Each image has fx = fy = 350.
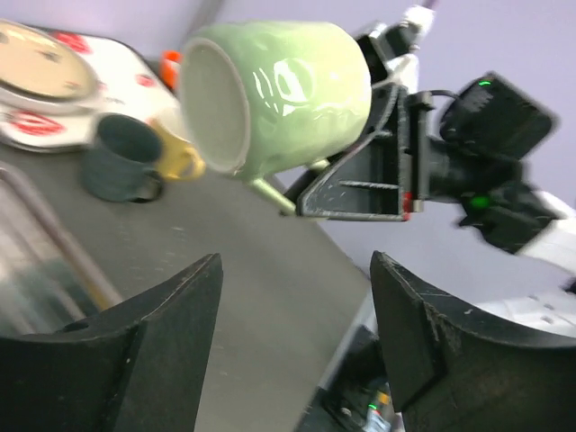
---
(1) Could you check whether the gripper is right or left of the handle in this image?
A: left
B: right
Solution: B
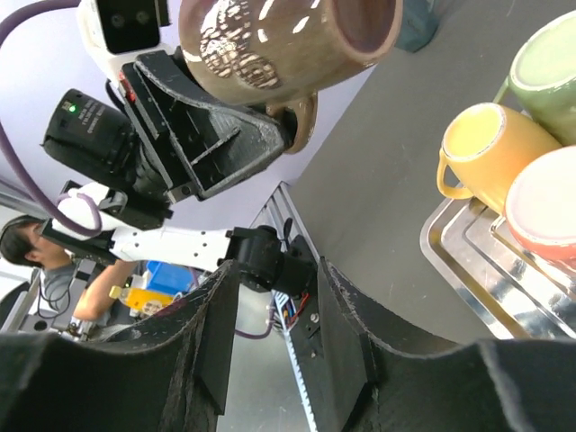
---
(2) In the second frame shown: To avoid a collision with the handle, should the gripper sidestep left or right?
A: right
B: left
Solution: B
